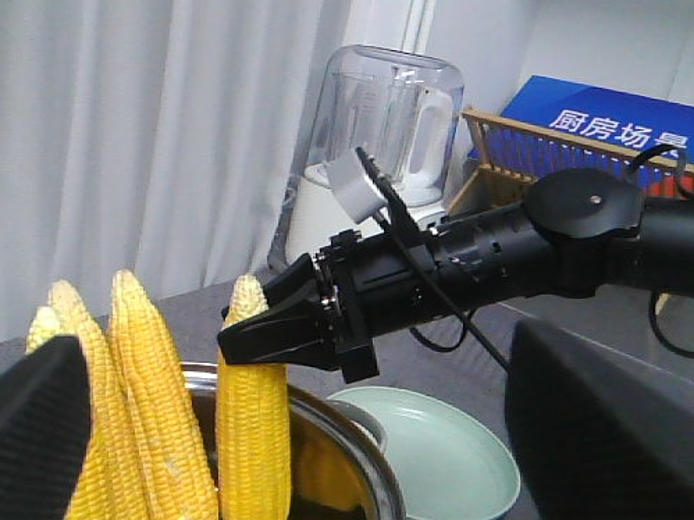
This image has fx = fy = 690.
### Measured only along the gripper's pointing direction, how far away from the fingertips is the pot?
about 9.1 inches

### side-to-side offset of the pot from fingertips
1.5 inches right

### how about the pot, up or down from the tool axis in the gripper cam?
down

